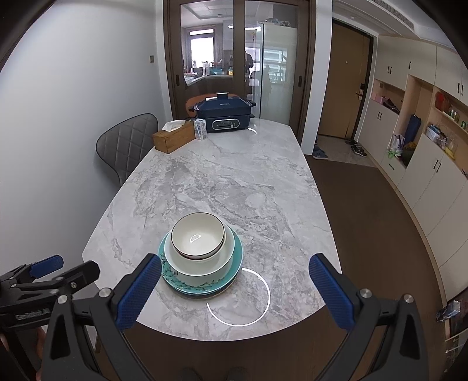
Operator: Based on the photo, is the small white bowl at (197, 236) narrow enough to grip with fingers that open to 53 mm? Reply YES or NO.
Robot: NO
Operator: Is the wooden tissue box at (166, 142) supposed to come closer to the camera or go farther from the camera to get to the teal-rimmed plate at (207, 289)?
Robot: closer
Operator: As the camera sees it, how much left or right, up or down, and forward or back does the wooden tissue box at (166, 142) need to travel to get to the small white bowl at (197, 236)?
Robot: 252 mm to the right; 374 mm down; 418 mm back
Operator: To get the wooden tissue box at (166, 142) onto the teal-rimmed plate at (207, 289), is the required image direction down or up?
Robot: down
